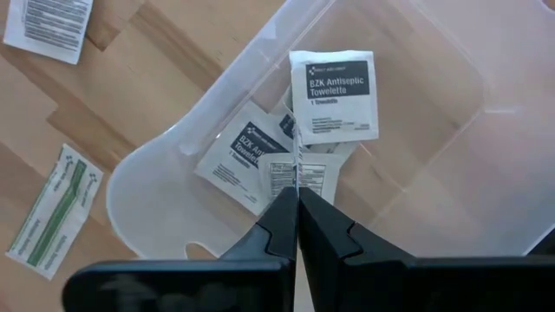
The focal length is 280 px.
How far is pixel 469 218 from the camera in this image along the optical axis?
188mm

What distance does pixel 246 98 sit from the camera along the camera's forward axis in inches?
6.77

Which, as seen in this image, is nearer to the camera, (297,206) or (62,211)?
(297,206)

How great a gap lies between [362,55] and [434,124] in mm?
67

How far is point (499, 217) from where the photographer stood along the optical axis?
189 millimetres

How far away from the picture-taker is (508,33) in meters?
0.176

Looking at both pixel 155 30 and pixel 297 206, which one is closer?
pixel 297 206

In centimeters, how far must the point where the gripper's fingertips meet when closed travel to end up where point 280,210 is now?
2.7

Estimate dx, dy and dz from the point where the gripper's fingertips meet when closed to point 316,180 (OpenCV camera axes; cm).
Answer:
(1.4, -0.2, 6.3)

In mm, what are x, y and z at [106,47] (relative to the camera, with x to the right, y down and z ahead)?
(-105, -66, 173)

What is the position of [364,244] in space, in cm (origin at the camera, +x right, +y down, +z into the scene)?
(2.0, 2.1, 6.5)

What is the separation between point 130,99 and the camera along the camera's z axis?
0.177 metres

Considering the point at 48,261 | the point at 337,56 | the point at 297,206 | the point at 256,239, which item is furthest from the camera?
the point at 48,261

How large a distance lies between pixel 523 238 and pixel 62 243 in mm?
311

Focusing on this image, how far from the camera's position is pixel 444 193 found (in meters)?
0.186

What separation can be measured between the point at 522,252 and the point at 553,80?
0.116 metres

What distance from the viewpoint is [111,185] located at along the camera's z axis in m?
0.101

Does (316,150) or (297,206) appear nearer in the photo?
(297,206)

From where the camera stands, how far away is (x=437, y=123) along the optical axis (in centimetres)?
18.1

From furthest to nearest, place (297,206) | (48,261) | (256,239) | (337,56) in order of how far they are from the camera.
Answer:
(48,261)
(337,56)
(297,206)
(256,239)

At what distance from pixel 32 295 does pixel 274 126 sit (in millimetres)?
200

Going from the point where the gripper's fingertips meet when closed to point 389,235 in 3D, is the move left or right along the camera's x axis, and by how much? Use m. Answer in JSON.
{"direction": "right", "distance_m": 0.066}

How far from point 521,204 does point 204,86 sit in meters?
0.224

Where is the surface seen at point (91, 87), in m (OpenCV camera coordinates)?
(-0.115, -0.042, 0.175)

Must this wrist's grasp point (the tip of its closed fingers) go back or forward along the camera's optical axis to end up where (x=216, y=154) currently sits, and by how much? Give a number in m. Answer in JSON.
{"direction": "forward", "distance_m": 0.063}

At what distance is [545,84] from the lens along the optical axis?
0.180 m

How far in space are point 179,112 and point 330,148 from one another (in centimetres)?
9.7
